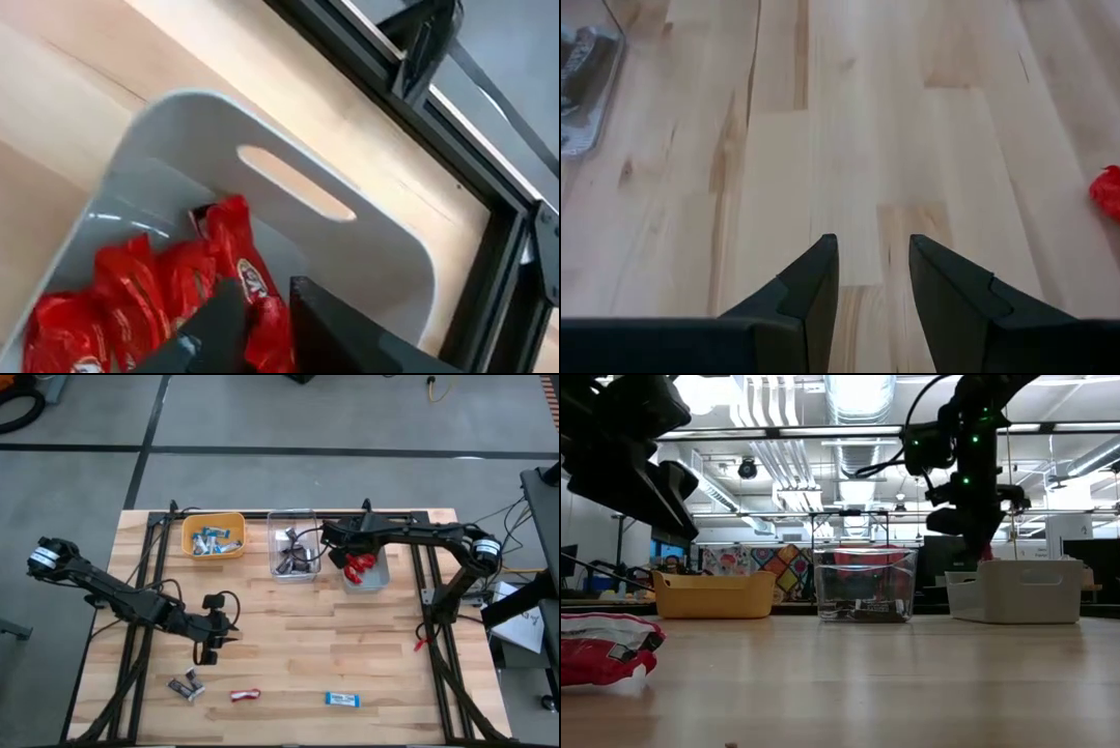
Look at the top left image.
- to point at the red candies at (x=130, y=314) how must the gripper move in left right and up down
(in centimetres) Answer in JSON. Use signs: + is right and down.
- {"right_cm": -5.6, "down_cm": 4.1}
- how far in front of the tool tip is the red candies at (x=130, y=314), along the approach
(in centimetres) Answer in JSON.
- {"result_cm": 5.6}
